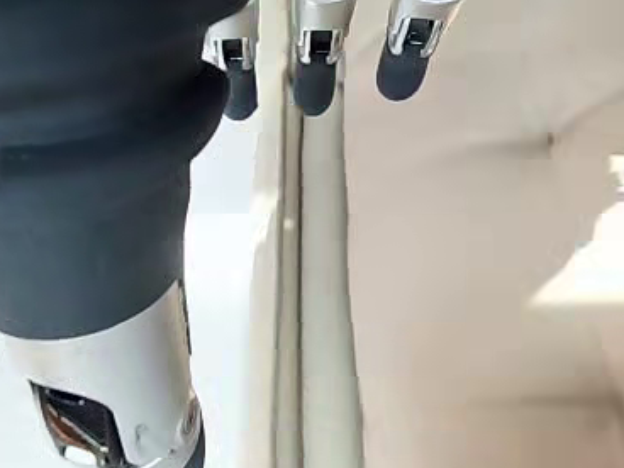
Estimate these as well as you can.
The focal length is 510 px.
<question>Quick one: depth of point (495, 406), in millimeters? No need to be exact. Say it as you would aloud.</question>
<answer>four hundred ten millimetres</answer>
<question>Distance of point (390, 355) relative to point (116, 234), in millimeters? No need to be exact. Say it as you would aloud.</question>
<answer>four hundred twenty-seven millimetres</answer>
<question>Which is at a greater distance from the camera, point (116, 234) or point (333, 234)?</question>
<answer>point (333, 234)</answer>
